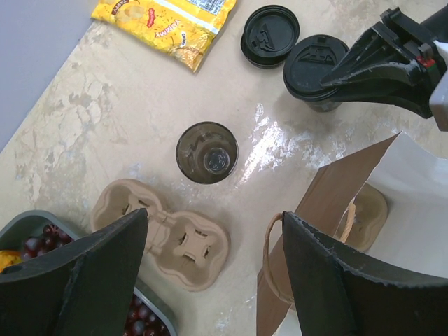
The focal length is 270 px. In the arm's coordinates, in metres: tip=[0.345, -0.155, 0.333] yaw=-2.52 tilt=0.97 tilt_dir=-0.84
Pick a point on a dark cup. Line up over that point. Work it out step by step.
Dark cup: pixel (207, 146)
Spot straight below the gripper: (250, 207)
Gap right in the picture ≈ -0.072 m
Gap up in the picture ≈ 0.103 m
Picture right, in the arm's axes = (cos(yaw), sin(yaw)) = (cos(-2.52), sin(-2.52)) = (-0.813, -0.582)
Picture up, in the arm's axes = (-sin(yaw), cos(yaw)) = (0.582, -0.813)
Move = gap right × picture right + gap up × picture up = -0.072 × (-0.813, -0.582) + 0.103 × (0.582, -0.813) = (0.118, -0.042) m
New position = tip + move = (0.345, -0.155) + (0.118, -0.042) = (0.463, -0.197) m
Distance to move = √(0.118² + (-0.042)²) = 0.125 m
Lined up before moving (within 0.02 m)? 0.125 ≥ 0.02, so no
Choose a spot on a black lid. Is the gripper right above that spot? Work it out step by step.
Black lid: pixel (315, 56)
Spot straight below the gripper: (250, 207)
Gap right in the picture ≈ 0.094 m
Gap up in the picture ≈ 0.200 m
Picture right, in the arm's axes = (cos(yaw), sin(yaw)) = (cos(-2.52), sin(-2.52)) = (-0.813, -0.582)
Picture up, in the arm's axes = (-sin(yaw), cos(yaw)) = (0.582, -0.813)
Move = gap right × picture right + gap up × picture up = 0.094 × (-0.813, -0.582) + 0.200 × (0.582, -0.813) = (0.040, -0.217) m
New position = tip + move = (0.345, -0.155) + (0.040, -0.217) = (0.385, -0.372) m
Distance to move = √(0.040² + (-0.217)²) = 0.221 m
Lined up (within 0.02 m)? 0.221 ≥ 0.02, so no
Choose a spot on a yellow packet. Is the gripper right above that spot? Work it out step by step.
Yellow packet: pixel (180, 28)
Spot straight below the gripper: (250, 207)
Gap right in the picture ≈ -0.119 m
Gap up in the picture ≈ 0.314 m
Picture right, in the arm's axes = (cos(yaw), sin(yaw)) = (cos(-2.52), sin(-2.52)) = (-0.813, -0.582)
Picture up, in the arm's axes = (-sin(yaw), cos(yaw)) = (0.582, -0.813)
Move = gap right × picture right + gap up × picture up = -0.119 × (-0.813, -0.582) + 0.314 × (0.582, -0.813) = (0.279, -0.186) m
New position = tip + move = (0.345, -0.155) + (0.279, -0.186) = (0.624, -0.341) m
Distance to move = √(0.279² + (-0.186)²) = 0.335 m
Lined up (within 0.02 m)? 0.335 ≥ 0.02, so no
